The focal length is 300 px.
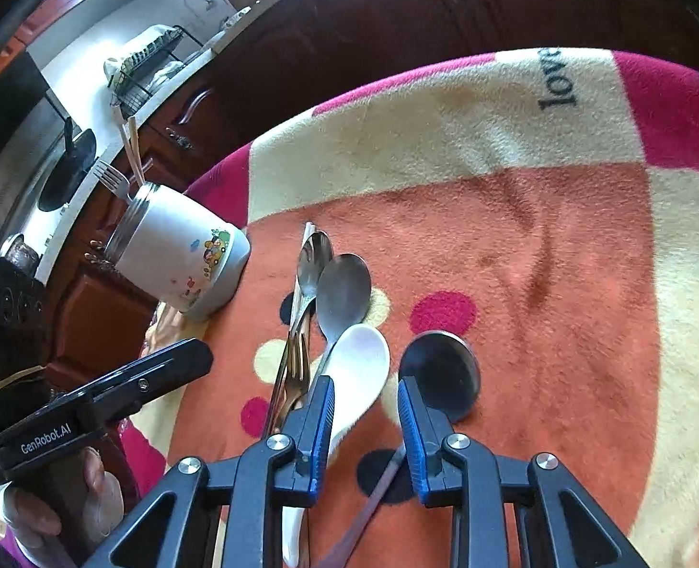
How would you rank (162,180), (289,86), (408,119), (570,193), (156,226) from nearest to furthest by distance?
1. (570,193)
2. (408,119)
3. (156,226)
4. (162,180)
5. (289,86)

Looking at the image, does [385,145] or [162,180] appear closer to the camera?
[385,145]

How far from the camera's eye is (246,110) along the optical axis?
931 millimetres

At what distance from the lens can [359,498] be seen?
117 millimetres

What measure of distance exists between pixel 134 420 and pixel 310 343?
0.340 meters

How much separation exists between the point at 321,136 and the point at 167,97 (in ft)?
2.794

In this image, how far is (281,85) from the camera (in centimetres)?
87.9

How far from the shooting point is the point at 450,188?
16.8 cm

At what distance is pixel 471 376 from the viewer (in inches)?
4.29

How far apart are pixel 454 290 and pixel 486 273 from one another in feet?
0.061

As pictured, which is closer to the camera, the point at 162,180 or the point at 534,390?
the point at 534,390

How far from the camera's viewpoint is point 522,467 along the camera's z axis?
0.201 ft

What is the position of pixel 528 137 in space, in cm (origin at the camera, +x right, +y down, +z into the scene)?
(10.2, -8.8, 13.4)

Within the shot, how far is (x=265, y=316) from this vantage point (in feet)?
0.721

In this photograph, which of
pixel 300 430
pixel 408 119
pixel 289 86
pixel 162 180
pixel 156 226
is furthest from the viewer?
pixel 289 86

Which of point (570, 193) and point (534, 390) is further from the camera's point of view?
point (570, 193)

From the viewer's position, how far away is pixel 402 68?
2.341 ft

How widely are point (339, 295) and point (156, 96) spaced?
0.962 meters

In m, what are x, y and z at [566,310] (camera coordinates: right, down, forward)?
(0.096, 0.010, 0.106)

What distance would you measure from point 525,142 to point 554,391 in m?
0.135

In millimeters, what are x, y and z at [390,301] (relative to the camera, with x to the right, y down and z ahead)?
(23, 10, 163)

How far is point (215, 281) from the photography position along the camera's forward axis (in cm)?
24.8

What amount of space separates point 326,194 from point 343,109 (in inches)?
2.94
